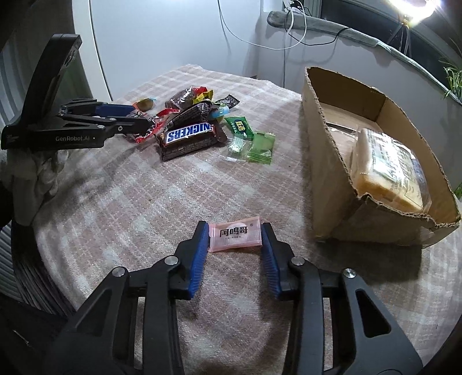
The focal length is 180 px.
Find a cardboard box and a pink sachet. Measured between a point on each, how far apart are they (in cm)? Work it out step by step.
Cardboard box: at (326, 161), depth ≈ 10.3 cm
Pink sachet: at (235, 237), depth ≈ 11.8 cm
Gap in the image plane ≈ 7.8 cm
Depth gap = 11.8 - 10.3 = 1.5 cm
Total distance = sqrt(gap in the image plane^2 + depth gap^2) = sqrt(7.8^2 + 1.5^2) = 7.9 cm
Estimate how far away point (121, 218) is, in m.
0.129
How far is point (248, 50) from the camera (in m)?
0.559
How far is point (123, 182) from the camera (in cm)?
15.2
